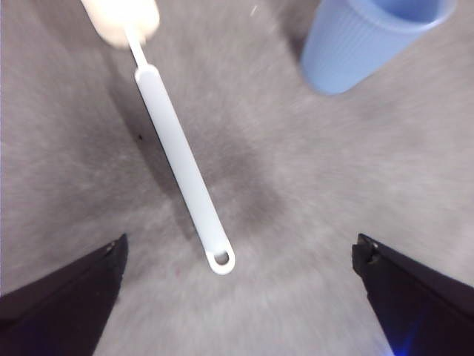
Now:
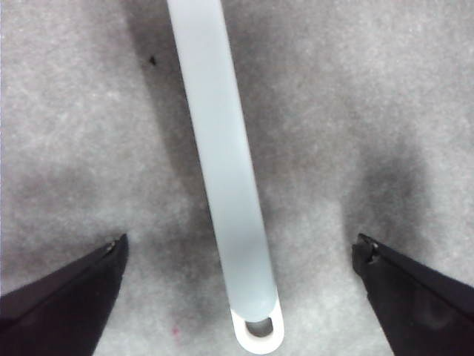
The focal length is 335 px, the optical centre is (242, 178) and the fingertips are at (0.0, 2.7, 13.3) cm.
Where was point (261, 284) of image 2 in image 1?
[218, 233]
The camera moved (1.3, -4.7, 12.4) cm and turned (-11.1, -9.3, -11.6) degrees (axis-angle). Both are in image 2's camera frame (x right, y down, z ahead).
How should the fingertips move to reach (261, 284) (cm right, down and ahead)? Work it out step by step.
Match in image 1: (218, 233)
Lens distortion: small
Without the rotation = (218, 233) rotated by (11.1, 9.3, 11.6) degrees = (268, 168)
Shift in y = 168 - 284 = -116 px
Pixels from centre = 168 - 178 = -10 px
Depth = (focal length * move down - pixels from centre * move ahead) / shift = (335 * (-4.7) - (-10) * 12.4) / (-116) = (-1574.5 - (-124)) / (-116) = -1450.5 / (-116) = 12.5 cm
Right of the camera = (x - centre x) * depth / focal length = (261 - 242) * 12.5 / 335 = 0.7 cm
Down from the camera = (y - centre y) * depth / focal length = (284 - 178) * 12.5 / 335 = 4.0 cm
Offset = (right, down, depth) - fingertips = (0.7, 4.0, 12.5) - (0.0, 2.7, 13.3) = (0.7, 1.3, -0.8) cm
If I closed now, would that point be between the fingertips? yes
